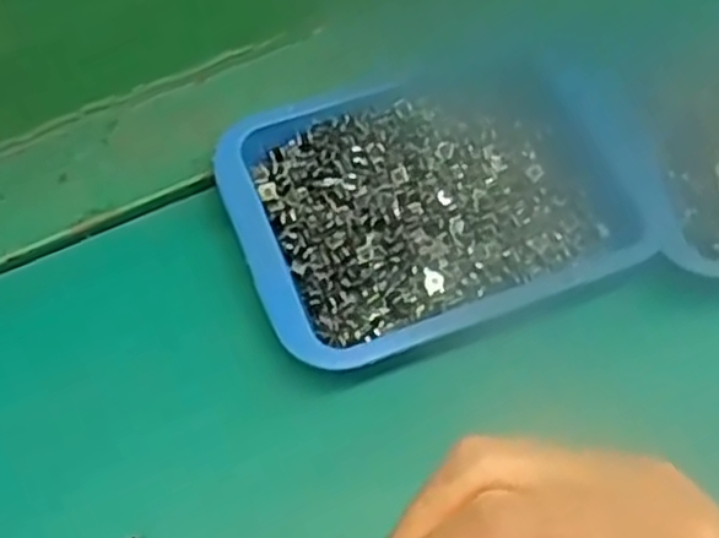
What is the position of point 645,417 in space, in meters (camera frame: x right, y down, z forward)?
(0.106, 0.055, 0.330)

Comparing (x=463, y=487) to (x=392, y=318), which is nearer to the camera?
(x=463, y=487)

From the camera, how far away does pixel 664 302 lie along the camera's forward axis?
0.339 meters

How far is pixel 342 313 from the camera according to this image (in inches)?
13.34

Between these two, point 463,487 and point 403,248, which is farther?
point 403,248

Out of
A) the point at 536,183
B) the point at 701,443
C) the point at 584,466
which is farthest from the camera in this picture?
the point at 536,183

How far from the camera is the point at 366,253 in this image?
0.343 m

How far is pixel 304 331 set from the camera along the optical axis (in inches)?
12.64

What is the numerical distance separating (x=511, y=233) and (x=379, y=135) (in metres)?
0.069

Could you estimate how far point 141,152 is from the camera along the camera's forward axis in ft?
1.236

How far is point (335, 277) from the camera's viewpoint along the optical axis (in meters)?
0.341

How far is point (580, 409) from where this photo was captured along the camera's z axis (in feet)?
1.091

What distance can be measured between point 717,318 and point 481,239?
0.093 metres

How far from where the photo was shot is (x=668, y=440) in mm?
328

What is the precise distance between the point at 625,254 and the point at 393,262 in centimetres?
8.9

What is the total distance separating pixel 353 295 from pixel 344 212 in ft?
0.112

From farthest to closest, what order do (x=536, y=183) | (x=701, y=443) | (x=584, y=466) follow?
(x=536, y=183)
(x=701, y=443)
(x=584, y=466)

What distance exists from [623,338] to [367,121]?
13.6 cm

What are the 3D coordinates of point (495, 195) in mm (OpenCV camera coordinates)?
(55, -30, 360)

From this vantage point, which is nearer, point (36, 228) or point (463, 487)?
point (463, 487)

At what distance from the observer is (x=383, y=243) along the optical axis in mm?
343

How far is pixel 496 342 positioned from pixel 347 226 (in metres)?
0.073

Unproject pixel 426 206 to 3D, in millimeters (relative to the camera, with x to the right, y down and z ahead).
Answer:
(27, -25, 355)
